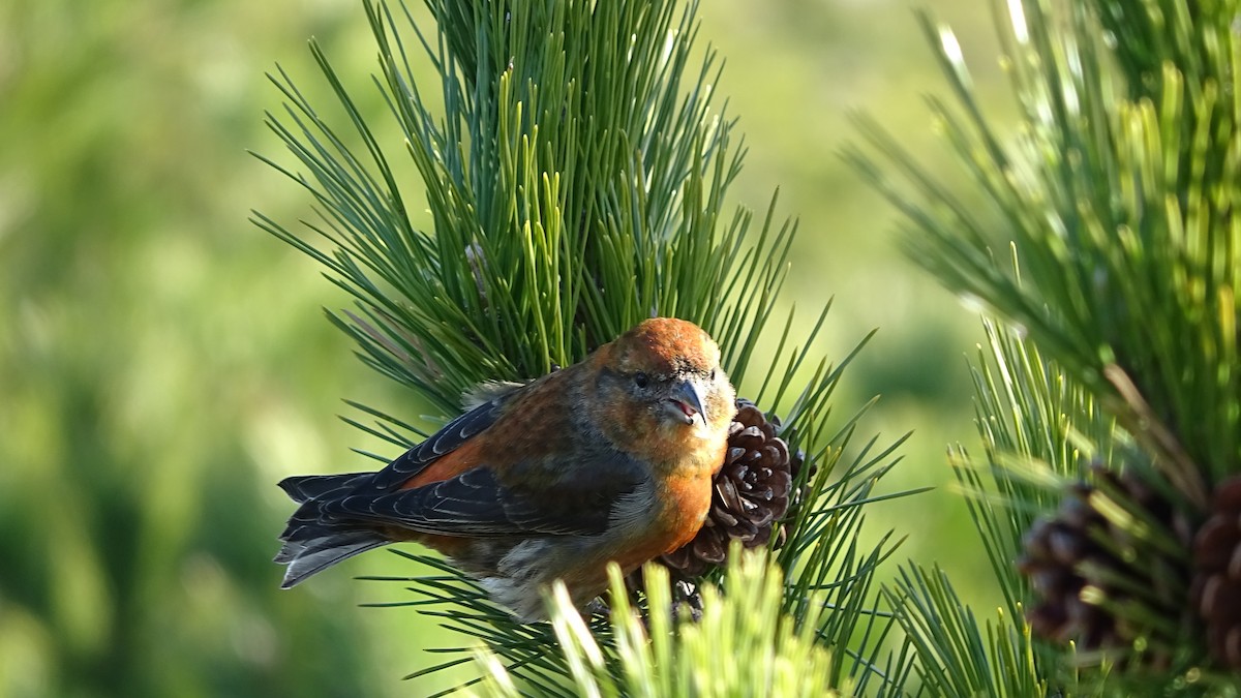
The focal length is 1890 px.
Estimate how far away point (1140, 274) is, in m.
0.32
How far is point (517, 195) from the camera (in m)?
0.44
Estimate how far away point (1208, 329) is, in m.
0.32
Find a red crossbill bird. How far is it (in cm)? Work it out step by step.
Pixel: (544, 475)
Opposite edges: (275, 560), (733, 407)
Size in the image = √((733 − 275)² + (560 − 407)²) = 483 px
Actual size ≈ 13.8 cm
Distance = focal length × actual size / size in the image = 1890 × 13.8 / 483 = 54.0 cm
